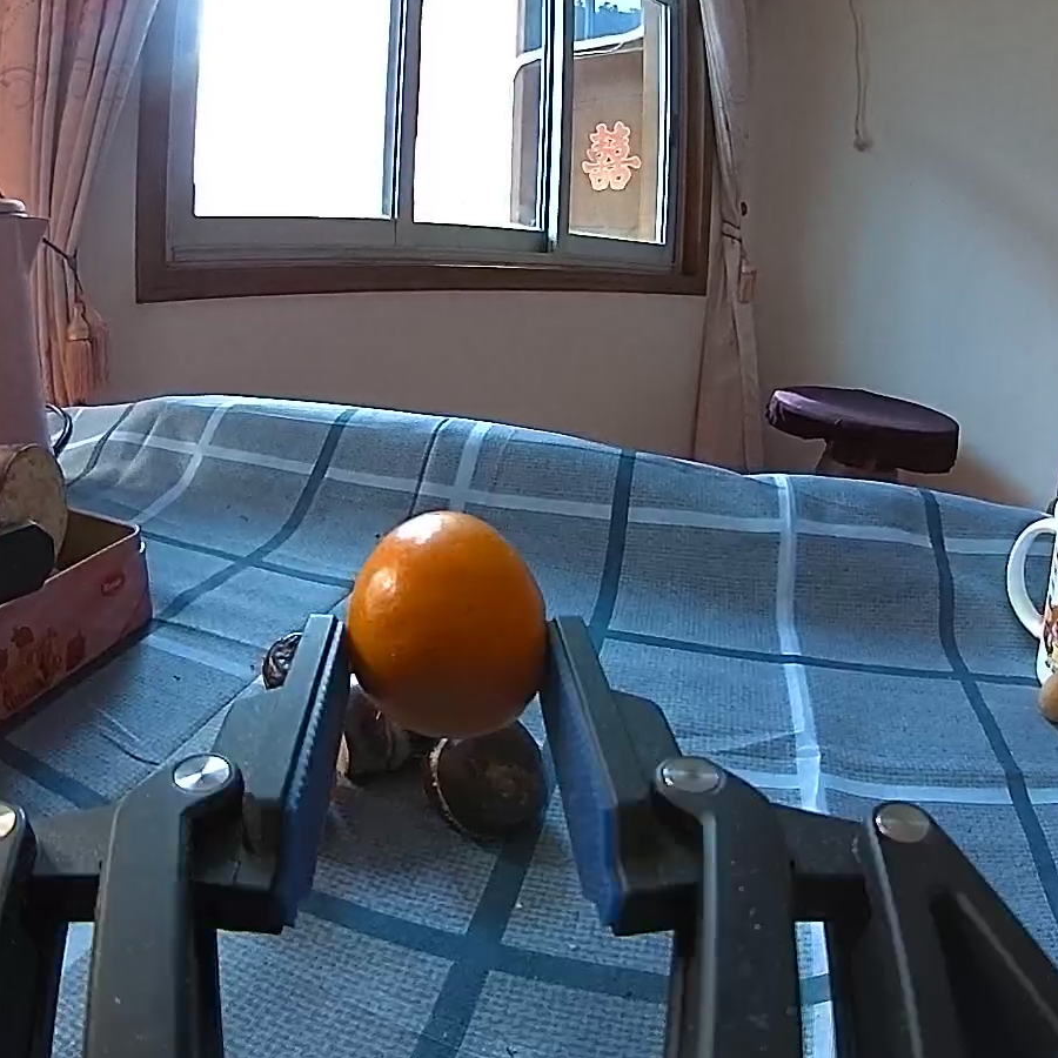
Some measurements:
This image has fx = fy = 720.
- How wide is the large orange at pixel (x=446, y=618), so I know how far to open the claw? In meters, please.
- Around 0.032 m
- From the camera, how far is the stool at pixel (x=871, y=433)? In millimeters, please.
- Around 1714 mm
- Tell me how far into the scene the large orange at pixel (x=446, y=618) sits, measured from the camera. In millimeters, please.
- Around 109 mm
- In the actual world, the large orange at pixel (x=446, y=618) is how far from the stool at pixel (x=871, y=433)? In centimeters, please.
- Around 199.3 cm
